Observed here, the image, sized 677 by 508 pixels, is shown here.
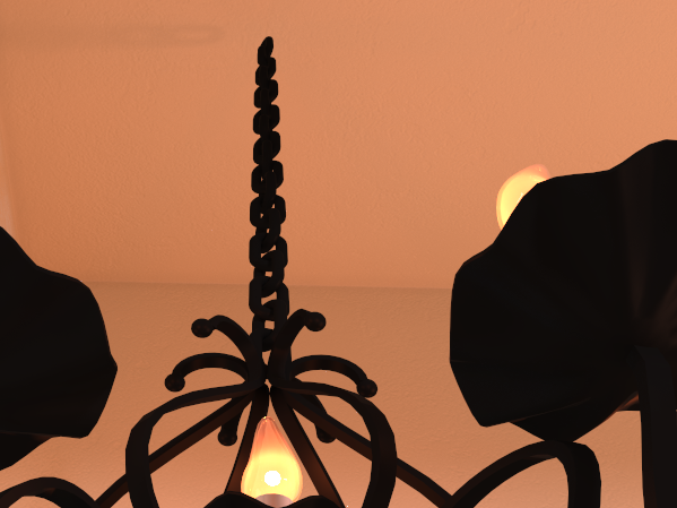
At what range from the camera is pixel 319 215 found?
1.47m

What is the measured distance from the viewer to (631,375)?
1.22ft

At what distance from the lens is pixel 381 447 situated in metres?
0.48

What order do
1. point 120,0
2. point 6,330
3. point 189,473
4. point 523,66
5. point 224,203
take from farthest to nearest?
1. point 224,203
2. point 523,66
3. point 120,0
4. point 189,473
5. point 6,330

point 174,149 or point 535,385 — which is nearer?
point 535,385

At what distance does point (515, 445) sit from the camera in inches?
49.3

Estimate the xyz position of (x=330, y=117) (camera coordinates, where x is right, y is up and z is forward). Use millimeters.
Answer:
(-12, 185, 1377)

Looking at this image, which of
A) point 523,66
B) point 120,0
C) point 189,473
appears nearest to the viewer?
point 189,473

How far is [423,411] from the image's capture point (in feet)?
4.25

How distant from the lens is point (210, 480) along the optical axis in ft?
3.79

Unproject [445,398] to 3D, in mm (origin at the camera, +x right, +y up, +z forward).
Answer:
(140, -190, 1322)

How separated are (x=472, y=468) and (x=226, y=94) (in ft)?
1.91

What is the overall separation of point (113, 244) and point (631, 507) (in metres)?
0.80

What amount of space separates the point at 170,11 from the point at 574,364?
102 centimetres

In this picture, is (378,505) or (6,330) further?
(378,505)

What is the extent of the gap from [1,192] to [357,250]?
0.52 meters

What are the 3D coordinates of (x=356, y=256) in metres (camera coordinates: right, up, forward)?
(0.03, 0.00, 1.51)

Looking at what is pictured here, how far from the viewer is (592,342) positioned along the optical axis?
363mm

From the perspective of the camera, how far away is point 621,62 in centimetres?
136

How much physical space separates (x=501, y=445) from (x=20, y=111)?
769 mm

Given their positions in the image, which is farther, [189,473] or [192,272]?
[192,272]

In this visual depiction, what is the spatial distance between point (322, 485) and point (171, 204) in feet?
2.81

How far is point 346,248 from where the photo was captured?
150 cm
